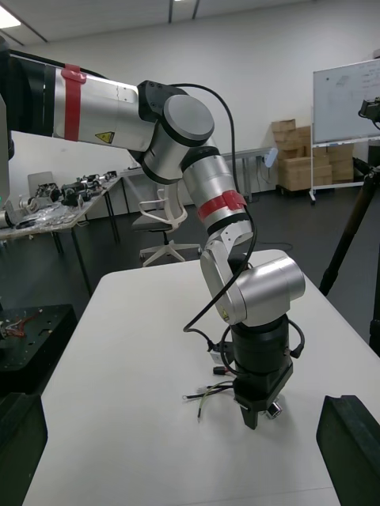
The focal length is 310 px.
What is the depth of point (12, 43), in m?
4.172
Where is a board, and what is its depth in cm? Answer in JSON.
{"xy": [338, 99], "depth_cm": 402.6}
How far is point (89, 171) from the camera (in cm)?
485.6
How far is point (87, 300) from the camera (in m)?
2.581
